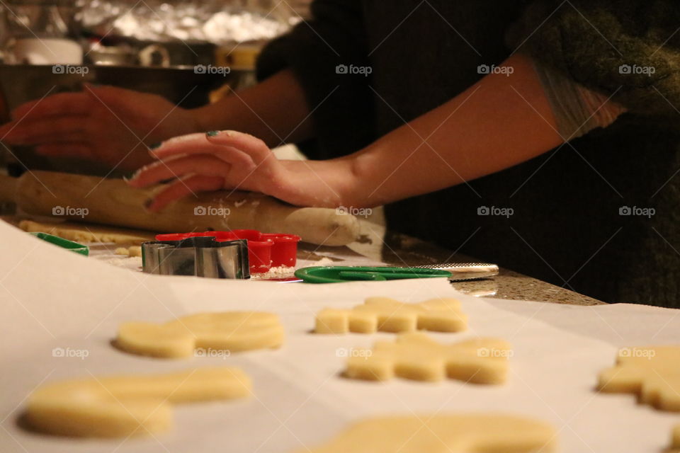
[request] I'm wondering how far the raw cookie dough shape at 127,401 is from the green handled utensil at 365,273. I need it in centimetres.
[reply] 20.5 cm
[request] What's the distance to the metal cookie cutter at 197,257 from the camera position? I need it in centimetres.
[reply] 56.2 cm
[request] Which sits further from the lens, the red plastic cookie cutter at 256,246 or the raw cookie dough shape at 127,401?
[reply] the red plastic cookie cutter
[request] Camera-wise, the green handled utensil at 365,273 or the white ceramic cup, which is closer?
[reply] the green handled utensil
